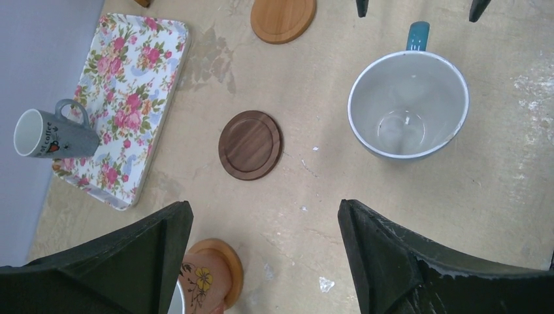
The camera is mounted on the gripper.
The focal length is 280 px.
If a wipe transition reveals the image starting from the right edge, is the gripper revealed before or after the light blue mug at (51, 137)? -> before
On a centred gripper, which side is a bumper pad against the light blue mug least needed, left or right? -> right
